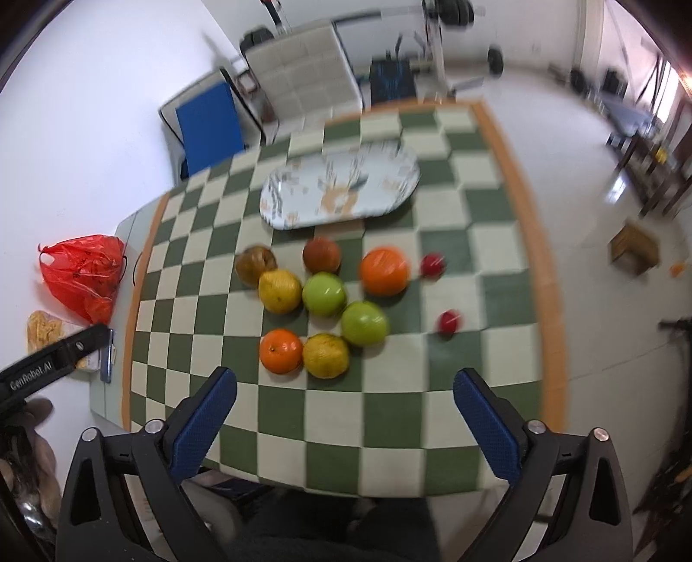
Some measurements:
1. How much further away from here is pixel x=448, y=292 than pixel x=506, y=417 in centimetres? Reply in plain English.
Something like 28.1 cm.
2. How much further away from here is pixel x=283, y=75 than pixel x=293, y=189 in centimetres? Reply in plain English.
Something like 34.9 cm.
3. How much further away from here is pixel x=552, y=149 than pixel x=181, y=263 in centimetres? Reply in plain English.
Something like 55.1 cm.
